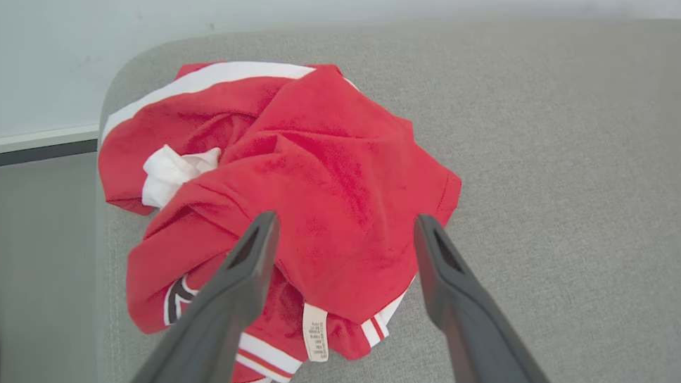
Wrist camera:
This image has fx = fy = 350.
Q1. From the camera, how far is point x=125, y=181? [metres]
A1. 0.210m.

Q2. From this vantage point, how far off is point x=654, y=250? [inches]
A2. 11.4in.

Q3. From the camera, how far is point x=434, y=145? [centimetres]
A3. 31.7cm.

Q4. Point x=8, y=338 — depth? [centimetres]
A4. 51.2cm.

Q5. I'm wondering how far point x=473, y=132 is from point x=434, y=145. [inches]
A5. 1.8in.

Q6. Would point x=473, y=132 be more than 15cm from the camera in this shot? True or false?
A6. True.

